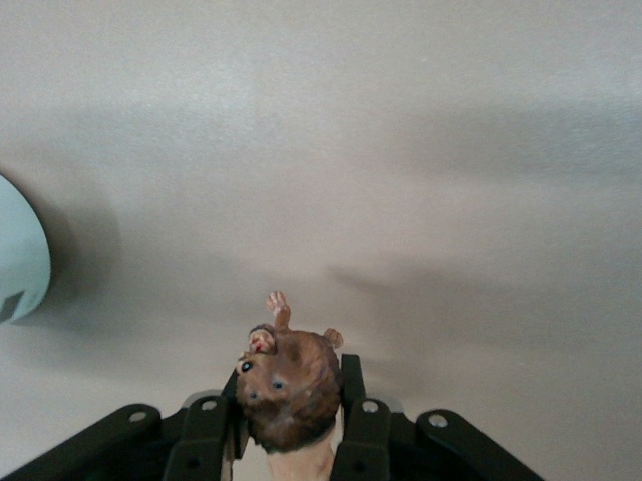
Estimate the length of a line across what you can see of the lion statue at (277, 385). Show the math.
Real size ≈ 3.2 cm
Endpoints: (236, 385), (340, 387)
Apparent size = sqrt((340 - 236)^2 + (387 - 385)^2) = 104 px
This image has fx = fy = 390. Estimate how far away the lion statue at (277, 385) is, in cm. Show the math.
Depth = focal length * real size / apparent size = 390 * 3.2 / 104 = 12.0 cm
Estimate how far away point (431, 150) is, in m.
0.193
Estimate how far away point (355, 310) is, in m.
0.227
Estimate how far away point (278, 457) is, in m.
0.120
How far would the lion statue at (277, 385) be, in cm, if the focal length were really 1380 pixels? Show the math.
Depth = focal length * real size / apparent size = 1380 * 3.2 / 104 = 42.5 cm
